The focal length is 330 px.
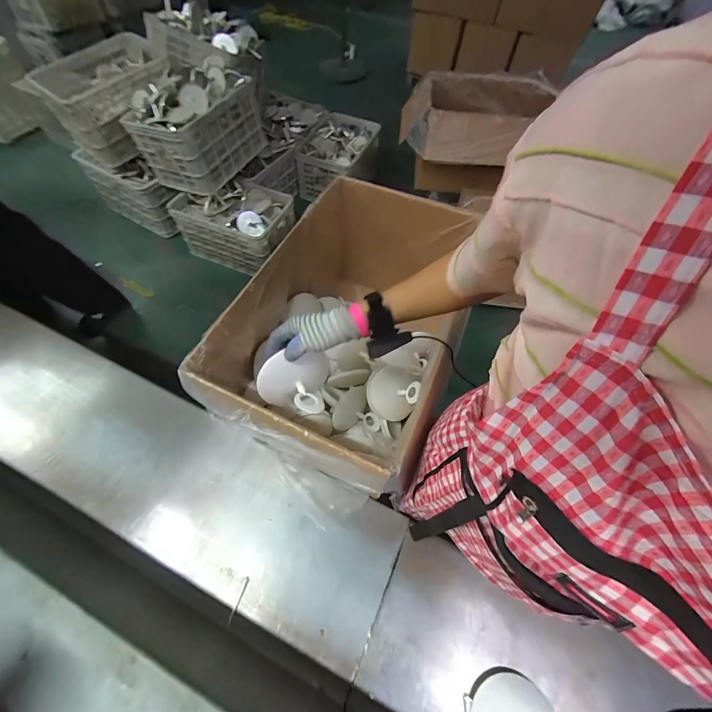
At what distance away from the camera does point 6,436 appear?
24.78 inches

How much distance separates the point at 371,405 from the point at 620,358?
1.918 ft

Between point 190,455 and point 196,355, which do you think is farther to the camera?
point 190,455

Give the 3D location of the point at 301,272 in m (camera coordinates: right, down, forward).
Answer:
(-0.143, -0.219, 0.860)

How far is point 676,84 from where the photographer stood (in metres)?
0.143

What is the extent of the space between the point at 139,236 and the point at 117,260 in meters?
0.175

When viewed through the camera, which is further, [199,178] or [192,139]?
[199,178]

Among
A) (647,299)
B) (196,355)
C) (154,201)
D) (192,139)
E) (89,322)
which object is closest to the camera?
(647,299)

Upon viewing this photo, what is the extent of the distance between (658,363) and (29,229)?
160.6cm

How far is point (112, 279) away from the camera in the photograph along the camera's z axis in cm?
153.2

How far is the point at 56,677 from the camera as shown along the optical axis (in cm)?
34.2

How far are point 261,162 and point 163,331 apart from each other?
0.978 m

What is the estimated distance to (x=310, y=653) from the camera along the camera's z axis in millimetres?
506

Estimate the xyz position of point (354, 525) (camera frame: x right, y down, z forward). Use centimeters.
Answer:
(-0.3, 30.1, 58.5)

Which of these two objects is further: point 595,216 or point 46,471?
point 46,471

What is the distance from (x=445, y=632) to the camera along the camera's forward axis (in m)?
0.524

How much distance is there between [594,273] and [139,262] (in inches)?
74.46

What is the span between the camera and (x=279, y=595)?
0.532 meters

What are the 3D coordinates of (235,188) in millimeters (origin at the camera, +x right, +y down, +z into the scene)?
(-575, -798, 1562)

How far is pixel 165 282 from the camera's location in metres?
1.607

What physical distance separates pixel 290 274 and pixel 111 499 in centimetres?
57.7

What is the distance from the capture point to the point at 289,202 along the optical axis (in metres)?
1.555

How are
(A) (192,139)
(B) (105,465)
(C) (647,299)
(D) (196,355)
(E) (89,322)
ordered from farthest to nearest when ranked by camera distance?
(E) (89,322)
(A) (192,139)
(B) (105,465)
(D) (196,355)
(C) (647,299)
